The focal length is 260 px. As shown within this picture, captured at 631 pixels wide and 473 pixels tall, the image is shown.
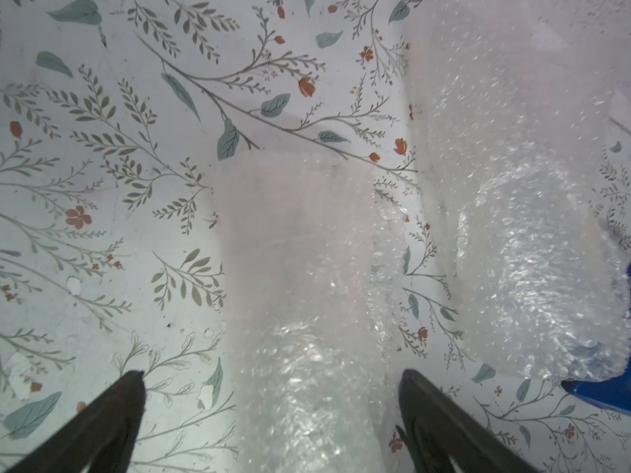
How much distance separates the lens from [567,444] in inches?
12.61

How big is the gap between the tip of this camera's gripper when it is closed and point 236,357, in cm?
11.5

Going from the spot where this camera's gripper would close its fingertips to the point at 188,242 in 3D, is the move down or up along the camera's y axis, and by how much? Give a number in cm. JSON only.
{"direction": "up", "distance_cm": 4.5}

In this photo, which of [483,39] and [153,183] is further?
[483,39]

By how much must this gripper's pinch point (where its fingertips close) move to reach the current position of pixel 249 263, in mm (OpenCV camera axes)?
(-40, -30, 106)

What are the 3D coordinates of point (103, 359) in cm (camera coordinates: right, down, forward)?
(-14.2, 7.7, 15.9)

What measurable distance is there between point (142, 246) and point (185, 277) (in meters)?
0.036

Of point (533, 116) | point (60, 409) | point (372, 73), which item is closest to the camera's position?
point (60, 409)

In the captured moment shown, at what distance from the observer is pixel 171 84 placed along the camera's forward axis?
18.5cm

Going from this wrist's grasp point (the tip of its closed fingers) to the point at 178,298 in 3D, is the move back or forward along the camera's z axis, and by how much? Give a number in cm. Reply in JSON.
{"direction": "forward", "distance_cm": 8.5}

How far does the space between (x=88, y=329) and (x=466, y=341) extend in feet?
1.006

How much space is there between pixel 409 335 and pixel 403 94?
0.212m

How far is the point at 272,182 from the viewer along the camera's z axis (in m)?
0.212

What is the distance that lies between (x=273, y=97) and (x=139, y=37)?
0.346ft

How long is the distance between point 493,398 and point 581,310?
12.8 cm

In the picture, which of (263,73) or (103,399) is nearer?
(103,399)

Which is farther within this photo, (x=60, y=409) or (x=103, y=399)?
(x=60, y=409)

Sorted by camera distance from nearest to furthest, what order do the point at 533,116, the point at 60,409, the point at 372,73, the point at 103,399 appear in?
the point at 103,399 → the point at 60,409 → the point at 533,116 → the point at 372,73

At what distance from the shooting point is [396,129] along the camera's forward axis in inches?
10.34

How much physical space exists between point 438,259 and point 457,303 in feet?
0.134

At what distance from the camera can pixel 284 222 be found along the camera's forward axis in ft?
0.701

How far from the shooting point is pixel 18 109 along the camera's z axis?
0.482 feet

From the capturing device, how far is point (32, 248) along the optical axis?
5.79 inches

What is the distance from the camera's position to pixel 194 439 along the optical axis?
0.179m

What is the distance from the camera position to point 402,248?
0.256m

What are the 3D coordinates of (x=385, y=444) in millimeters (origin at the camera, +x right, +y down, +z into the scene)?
(58, 166, 237)

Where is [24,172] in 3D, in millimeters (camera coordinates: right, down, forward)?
(-190, -39, 147)
